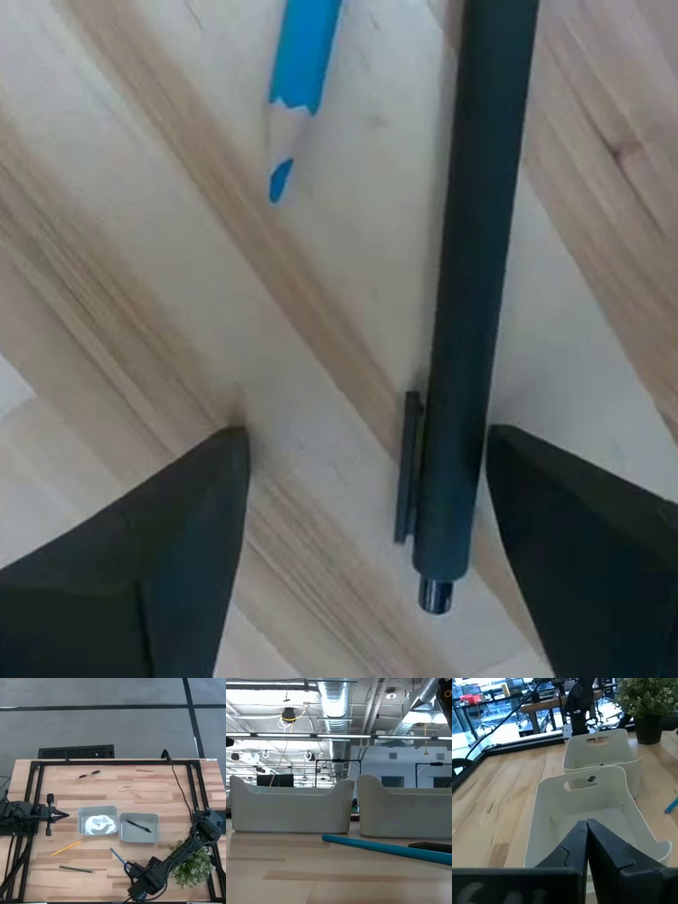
1. Relative to the gripper, how far over to the left or right is the blue pencil at <306, 76>? No need to be exact.
Roughly 0.01 metres left for the blue pencil at <306, 76>.
2. Compute the x-y correction (gripper frame, no approach) needed to point the gripper at the black pen at <469, 283>. No need to be exact.
Slide 0.01 metres right and 0.03 metres up.
3. What's the z-distance of the blue pencil at <306, 76> from the camera? No need to be exact.
The blue pencil at <306, 76> sits about 0.08 metres away.
